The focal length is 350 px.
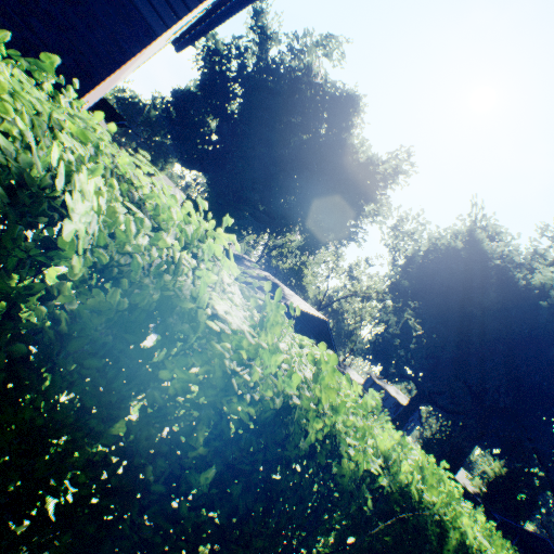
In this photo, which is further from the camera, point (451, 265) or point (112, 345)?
point (451, 265)

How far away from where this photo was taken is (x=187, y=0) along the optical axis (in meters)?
3.78

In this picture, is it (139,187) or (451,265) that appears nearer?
(451,265)

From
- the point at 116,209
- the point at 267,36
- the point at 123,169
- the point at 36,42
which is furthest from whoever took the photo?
the point at 267,36

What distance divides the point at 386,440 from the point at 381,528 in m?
0.93

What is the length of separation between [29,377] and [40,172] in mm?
702

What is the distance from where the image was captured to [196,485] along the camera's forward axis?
147 centimetres

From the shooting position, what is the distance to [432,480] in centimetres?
313

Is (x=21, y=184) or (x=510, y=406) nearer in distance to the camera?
(x=21, y=184)

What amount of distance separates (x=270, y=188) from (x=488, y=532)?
3517cm

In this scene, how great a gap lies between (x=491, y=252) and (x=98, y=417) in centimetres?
2560

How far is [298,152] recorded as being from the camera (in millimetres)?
36945

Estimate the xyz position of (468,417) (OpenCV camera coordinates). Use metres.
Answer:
(15.50, 11.22, 28.33)

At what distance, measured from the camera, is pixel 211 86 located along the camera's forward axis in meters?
37.0

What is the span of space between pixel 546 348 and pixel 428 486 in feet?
81.0

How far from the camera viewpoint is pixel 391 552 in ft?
9.77

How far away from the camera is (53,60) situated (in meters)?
1.03

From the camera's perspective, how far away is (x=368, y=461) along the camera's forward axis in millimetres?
2361

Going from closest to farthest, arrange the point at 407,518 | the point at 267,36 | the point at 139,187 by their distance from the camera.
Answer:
1. the point at 407,518
2. the point at 267,36
3. the point at 139,187

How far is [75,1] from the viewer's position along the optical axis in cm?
337

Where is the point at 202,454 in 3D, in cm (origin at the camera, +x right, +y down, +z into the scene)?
(-36, 85, 177)

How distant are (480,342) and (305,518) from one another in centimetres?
2774

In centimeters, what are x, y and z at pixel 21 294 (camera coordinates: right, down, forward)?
(-75, 5, 106)
